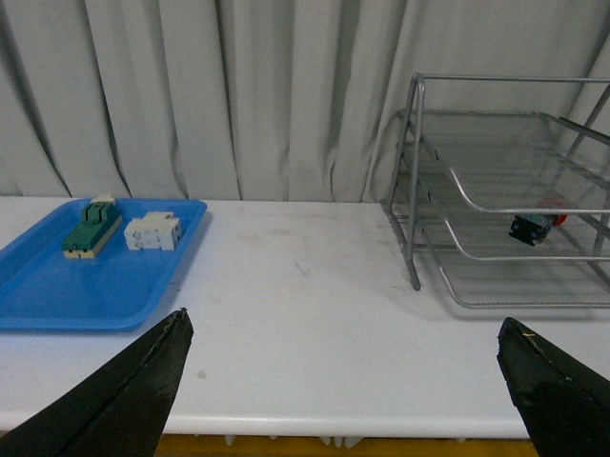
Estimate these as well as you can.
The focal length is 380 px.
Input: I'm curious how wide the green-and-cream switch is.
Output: Something like 2.1 inches.
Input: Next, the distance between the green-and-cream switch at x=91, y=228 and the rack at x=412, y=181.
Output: approx 19.3 inches
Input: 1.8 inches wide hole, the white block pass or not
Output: No
